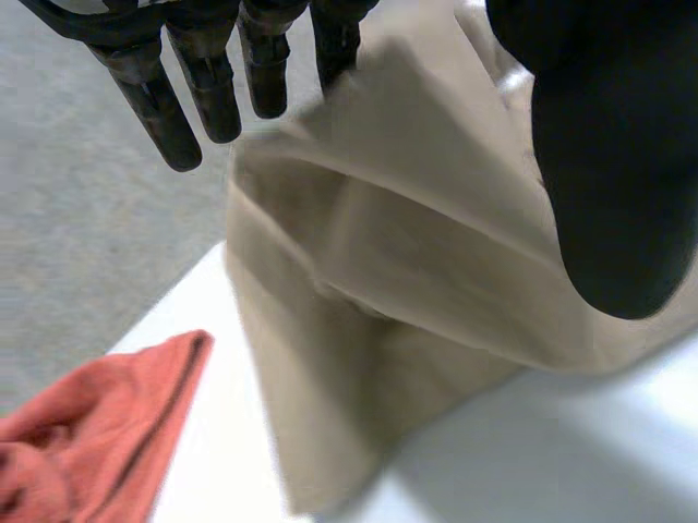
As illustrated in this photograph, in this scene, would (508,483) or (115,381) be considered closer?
(508,483)

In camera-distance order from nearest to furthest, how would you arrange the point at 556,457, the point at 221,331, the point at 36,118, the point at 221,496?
the point at 556,457 < the point at 221,496 < the point at 221,331 < the point at 36,118

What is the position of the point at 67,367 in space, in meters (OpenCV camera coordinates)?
(-0.422, 0.153, 0.633)

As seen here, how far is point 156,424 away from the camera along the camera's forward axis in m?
0.349

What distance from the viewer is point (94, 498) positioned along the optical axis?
32.5 cm

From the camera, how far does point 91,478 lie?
33.2 centimetres

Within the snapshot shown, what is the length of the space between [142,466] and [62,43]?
0.540 meters

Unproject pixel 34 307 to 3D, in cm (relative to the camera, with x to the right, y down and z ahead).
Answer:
(-44.4, 6.0, 59.7)

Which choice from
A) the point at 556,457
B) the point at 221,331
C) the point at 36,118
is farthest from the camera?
the point at 36,118

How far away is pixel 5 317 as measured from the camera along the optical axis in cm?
58.4

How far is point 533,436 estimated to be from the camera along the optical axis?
0.177m

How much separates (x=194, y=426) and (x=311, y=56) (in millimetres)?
600

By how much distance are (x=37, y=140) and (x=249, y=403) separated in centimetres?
49.6

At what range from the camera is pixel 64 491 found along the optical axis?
0.325 meters

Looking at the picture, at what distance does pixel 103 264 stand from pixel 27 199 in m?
0.124

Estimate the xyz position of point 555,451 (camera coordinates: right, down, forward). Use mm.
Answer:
(82, 74, 168)

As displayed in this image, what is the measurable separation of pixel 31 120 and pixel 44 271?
0.664 ft

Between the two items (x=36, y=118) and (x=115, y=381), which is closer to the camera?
(x=115, y=381)

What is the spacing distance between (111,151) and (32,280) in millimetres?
210

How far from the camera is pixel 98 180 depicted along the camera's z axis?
0.599 metres

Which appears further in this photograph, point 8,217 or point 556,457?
point 8,217

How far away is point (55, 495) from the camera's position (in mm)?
323

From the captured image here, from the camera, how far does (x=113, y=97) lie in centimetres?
58.7
